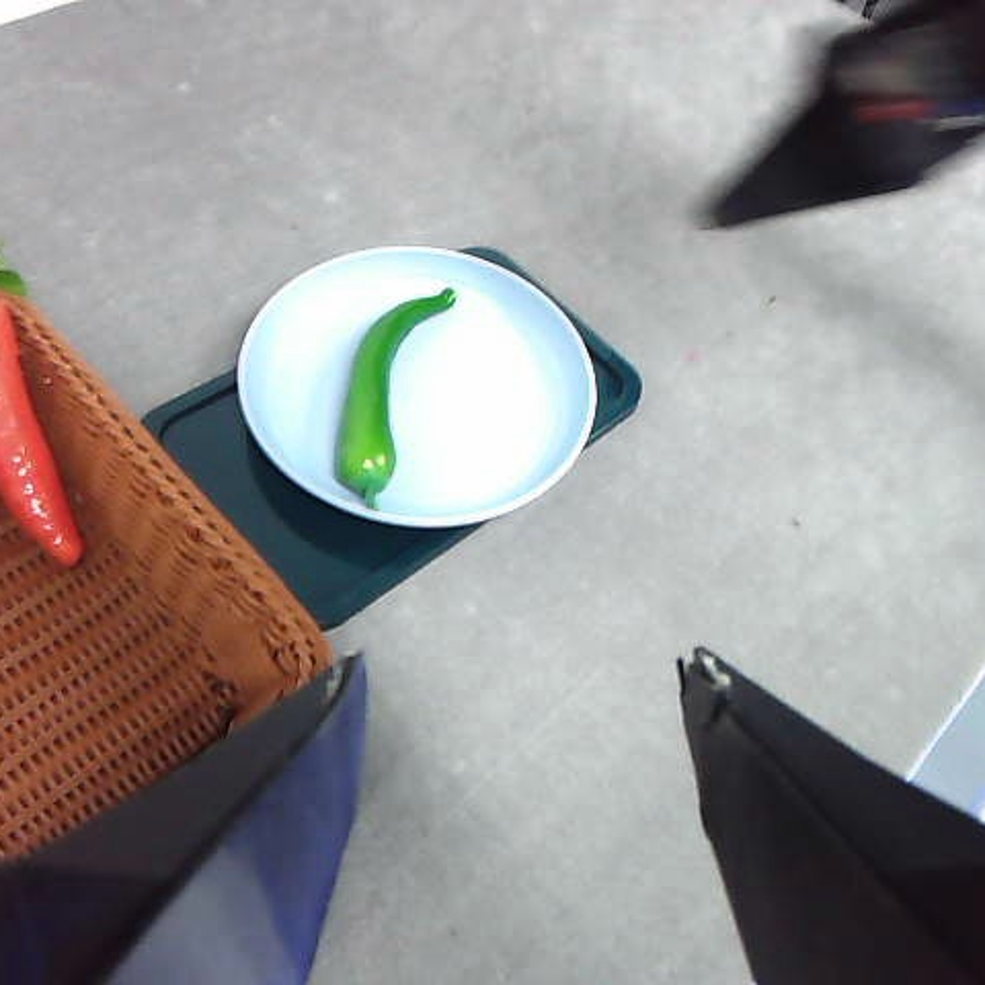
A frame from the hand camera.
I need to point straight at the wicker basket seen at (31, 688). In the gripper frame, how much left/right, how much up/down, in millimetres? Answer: left by 223 mm; down by 157 mm
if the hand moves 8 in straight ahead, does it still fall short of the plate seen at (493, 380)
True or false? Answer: true
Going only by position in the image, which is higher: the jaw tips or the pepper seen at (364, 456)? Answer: the pepper seen at (364, 456)
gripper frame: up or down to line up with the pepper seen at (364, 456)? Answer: down
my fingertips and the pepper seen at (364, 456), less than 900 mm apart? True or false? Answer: true
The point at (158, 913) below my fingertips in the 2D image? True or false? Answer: true
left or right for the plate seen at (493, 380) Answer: left
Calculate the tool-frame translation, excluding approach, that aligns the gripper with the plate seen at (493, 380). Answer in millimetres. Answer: left by 21 mm; down by 62 mm
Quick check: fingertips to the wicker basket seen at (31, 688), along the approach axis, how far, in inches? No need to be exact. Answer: about 10 in
